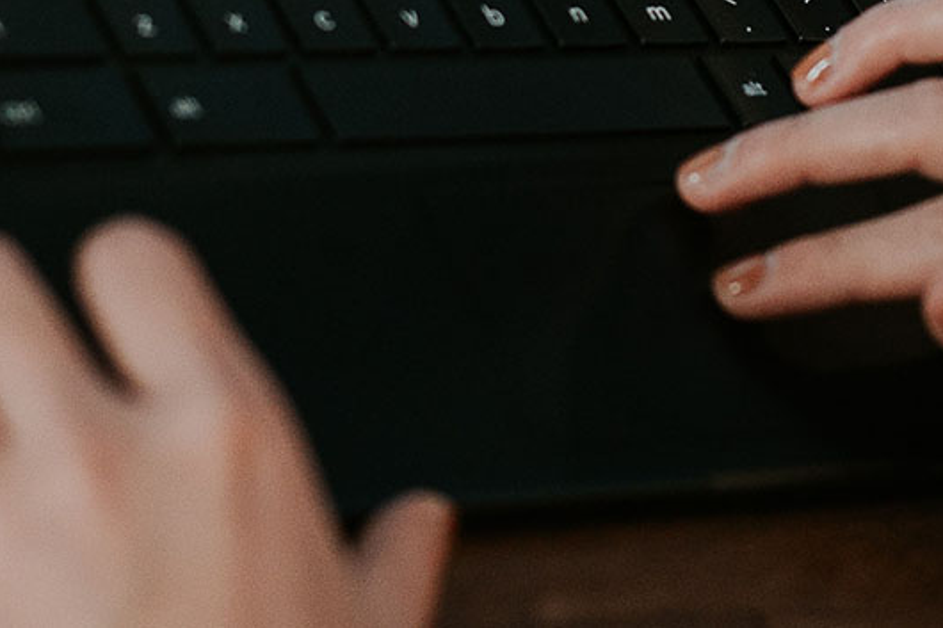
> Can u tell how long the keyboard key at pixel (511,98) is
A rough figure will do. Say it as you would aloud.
nine centimetres
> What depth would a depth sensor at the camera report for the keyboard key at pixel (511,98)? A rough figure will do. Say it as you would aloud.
fifty-three centimetres
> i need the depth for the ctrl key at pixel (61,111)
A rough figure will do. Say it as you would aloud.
forty-nine centimetres
